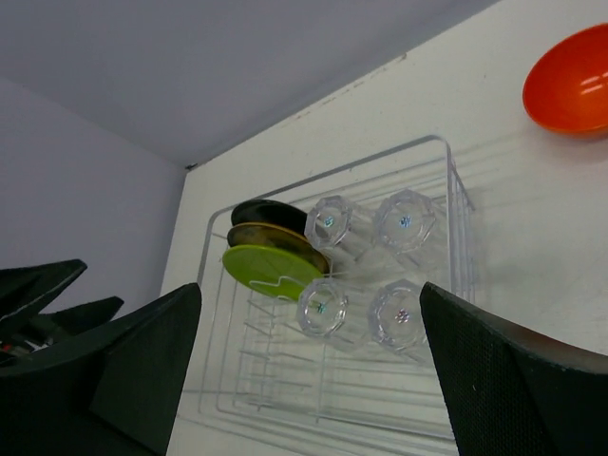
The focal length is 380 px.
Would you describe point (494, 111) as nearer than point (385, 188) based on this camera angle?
Yes

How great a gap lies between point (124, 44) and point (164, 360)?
74.3 centimetres

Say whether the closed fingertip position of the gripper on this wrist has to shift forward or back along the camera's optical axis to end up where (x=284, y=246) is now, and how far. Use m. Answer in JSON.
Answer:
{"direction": "forward", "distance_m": 0.309}

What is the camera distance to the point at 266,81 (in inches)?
28.79

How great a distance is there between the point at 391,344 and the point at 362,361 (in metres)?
0.149

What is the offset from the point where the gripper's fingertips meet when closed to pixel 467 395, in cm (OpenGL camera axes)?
(4.5, -2.7, 4.6)

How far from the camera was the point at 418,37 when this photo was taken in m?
0.593

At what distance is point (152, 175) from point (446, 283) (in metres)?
0.820

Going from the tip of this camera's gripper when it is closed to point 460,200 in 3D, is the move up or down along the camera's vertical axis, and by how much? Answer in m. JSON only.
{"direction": "up", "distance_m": 0.054}

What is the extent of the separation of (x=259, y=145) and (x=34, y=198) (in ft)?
1.575

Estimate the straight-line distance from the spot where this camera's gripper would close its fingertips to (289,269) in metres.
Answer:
0.328

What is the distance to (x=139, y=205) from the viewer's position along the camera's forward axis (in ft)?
3.060

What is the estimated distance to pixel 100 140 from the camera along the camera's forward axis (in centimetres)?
88.9

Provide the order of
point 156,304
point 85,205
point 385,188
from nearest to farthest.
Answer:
point 156,304 < point 385,188 < point 85,205

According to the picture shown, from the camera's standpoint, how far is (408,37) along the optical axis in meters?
0.603

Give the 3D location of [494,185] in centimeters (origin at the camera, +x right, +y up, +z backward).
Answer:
(21.0, 5.5, -42.6)

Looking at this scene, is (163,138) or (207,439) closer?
(207,439)

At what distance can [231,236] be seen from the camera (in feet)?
1.654

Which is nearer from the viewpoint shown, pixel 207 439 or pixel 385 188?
pixel 385 188

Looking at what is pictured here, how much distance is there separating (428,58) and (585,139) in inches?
10.63

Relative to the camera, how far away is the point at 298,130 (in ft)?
2.389

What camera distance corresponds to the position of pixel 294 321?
565mm

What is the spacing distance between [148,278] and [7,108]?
459 mm

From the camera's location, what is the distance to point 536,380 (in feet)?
0.234

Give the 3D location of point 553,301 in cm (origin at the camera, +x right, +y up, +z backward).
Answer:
(22.8, -6.4, -34.8)

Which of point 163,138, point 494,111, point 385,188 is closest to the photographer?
point 494,111

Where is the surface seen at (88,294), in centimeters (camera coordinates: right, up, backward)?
(-48.9, -13.4, -81.3)
